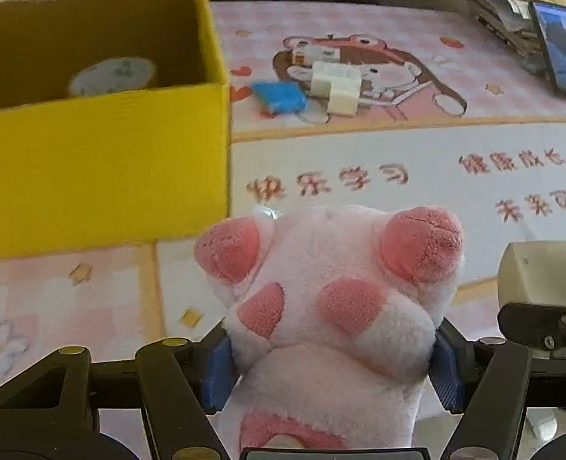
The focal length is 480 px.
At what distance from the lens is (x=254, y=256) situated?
0.136m

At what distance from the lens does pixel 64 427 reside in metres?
0.068

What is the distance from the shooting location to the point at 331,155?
0.408 meters

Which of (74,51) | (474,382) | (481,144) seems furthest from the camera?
(481,144)

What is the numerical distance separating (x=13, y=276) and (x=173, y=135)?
0.511ft

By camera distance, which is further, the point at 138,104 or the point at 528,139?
the point at 528,139

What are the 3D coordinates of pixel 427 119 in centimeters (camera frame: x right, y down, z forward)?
(14.9, -11.4, 46.6)

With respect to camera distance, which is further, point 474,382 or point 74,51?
point 74,51

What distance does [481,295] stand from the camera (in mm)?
312

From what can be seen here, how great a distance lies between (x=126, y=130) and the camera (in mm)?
253

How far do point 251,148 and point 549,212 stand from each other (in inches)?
10.79

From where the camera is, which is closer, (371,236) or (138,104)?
(371,236)

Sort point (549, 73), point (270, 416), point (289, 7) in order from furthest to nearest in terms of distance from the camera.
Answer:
point (289, 7) → point (549, 73) → point (270, 416)

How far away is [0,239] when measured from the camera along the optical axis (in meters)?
0.285

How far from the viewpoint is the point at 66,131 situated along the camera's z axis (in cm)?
24.2

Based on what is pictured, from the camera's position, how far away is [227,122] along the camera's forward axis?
0.879 ft

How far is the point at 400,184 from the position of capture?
0.389 metres

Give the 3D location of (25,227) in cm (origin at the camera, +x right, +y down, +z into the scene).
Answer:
(-17.4, 0.1, 28.4)

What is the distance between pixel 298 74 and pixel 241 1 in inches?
9.75

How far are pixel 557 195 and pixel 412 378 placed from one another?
371 millimetres

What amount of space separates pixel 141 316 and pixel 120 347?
2.6cm

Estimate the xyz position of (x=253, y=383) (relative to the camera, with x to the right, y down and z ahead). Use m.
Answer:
(-0.008, 0.040, 0.119)

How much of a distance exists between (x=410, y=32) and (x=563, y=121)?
26.4 cm
